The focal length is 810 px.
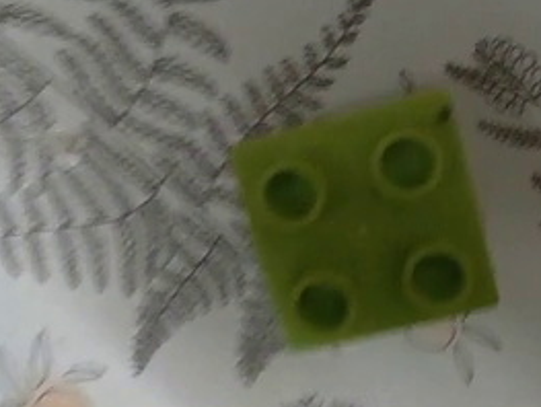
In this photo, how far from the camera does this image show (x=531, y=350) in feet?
0.432

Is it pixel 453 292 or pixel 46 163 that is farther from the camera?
pixel 46 163

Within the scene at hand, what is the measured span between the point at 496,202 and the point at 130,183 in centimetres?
6.0

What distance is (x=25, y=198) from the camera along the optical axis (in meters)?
0.138

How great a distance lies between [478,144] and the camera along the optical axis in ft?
0.414

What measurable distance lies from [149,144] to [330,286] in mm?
41

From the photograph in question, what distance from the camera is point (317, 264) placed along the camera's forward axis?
0.367ft

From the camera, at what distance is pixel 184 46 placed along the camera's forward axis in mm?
129

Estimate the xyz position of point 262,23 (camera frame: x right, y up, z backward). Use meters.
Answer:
(-0.001, 0.029, -0.127)

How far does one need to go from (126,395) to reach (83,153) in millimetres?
43

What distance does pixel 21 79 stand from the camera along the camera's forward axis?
133mm

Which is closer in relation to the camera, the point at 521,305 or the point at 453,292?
the point at 453,292

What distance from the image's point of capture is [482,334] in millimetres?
132

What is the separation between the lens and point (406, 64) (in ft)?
0.411

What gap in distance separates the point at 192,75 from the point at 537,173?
0.057m

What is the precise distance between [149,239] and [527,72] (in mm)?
67

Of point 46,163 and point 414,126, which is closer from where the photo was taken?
point 414,126

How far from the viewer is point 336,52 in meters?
0.126

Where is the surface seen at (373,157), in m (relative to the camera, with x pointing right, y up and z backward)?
(0.014, 0.006, -0.107)

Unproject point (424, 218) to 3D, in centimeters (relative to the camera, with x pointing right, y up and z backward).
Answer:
(2.1, -0.2, -11.0)
